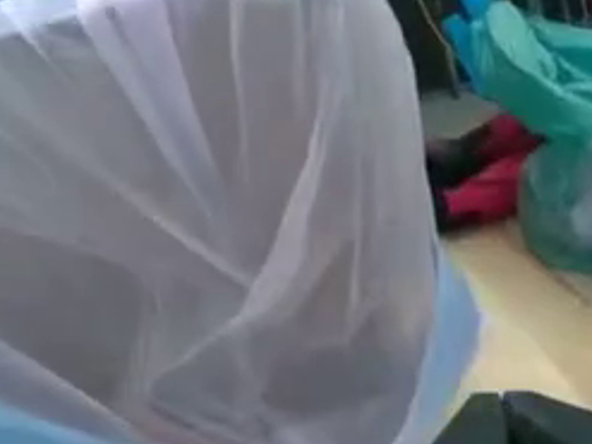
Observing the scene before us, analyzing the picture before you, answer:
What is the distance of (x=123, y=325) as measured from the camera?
21.1 cm

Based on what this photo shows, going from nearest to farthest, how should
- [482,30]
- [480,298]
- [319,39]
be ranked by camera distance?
[319,39] → [480,298] → [482,30]

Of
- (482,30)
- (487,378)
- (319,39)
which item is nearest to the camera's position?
(319,39)

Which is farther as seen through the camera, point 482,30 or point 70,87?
point 482,30

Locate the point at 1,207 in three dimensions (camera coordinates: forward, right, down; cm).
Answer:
(20.8, -7.2, -0.3)

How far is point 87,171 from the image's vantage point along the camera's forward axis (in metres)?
0.205

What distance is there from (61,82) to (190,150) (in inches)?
1.36

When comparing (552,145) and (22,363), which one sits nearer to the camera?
(22,363)

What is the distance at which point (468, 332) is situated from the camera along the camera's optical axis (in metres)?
0.263

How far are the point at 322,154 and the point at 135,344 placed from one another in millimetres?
70

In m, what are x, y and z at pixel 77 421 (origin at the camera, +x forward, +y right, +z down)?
(0.210, -0.056, 0.052)

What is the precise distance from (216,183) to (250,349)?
0.043 meters

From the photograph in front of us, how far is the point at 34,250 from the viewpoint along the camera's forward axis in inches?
8.22

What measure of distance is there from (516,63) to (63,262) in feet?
1.391

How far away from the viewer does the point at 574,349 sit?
0.419 meters

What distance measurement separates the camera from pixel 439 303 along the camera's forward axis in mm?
247

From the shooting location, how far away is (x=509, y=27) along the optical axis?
0.612m

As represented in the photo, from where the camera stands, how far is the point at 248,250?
0.676 feet

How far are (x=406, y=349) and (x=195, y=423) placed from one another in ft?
0.209

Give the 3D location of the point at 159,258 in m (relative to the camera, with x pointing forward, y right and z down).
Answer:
(0.207, -0.034, 0.010)

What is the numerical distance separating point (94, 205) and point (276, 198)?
0.045m

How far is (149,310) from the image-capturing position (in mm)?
210

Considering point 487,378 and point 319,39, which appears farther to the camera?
point 487,378
